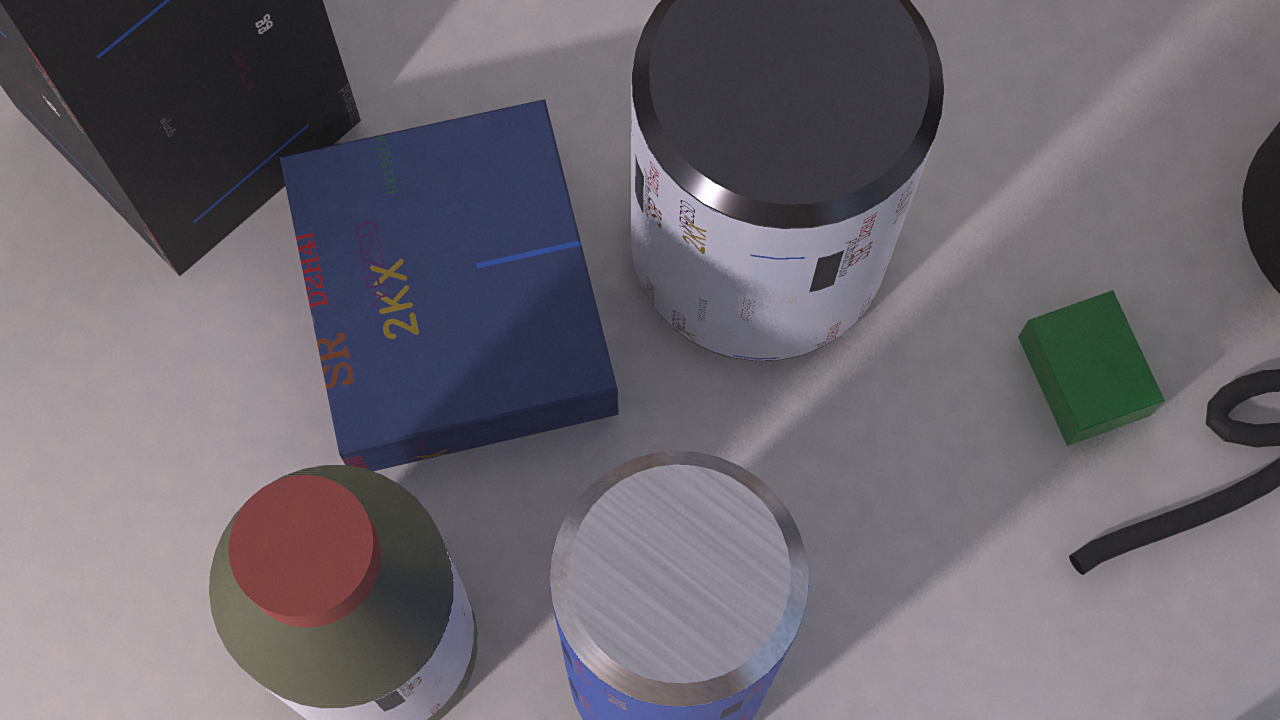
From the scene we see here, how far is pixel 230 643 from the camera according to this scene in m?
0.422

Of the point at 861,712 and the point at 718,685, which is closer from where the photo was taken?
the point at 718,685

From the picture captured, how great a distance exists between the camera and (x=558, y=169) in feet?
1.731

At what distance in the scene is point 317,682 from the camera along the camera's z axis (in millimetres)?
416

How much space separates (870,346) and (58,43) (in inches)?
9.42

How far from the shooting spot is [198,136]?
49.2 centimetres

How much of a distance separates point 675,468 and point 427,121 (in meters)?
0.206

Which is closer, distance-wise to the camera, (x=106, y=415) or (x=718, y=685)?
(x=718, y=685)

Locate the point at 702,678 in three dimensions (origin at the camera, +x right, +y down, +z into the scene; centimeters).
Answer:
(1.2, 6.3, 37.7)

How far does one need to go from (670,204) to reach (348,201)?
0.112m

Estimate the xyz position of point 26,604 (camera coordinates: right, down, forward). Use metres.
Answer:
(-0.167, 0.067, 0.515)

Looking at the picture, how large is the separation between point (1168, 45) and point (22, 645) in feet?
1.224

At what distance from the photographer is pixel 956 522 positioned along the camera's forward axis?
1.718 feet

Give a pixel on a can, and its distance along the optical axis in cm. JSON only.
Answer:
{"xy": [776, 163], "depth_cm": 43.7}

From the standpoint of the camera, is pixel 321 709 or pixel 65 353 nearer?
pixel 321 709

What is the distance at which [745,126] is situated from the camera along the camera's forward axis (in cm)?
44.0

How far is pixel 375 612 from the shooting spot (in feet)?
1.341

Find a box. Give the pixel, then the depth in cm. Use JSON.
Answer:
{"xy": [448, 287], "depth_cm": 51.7}

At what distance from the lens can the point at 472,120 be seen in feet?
1.746
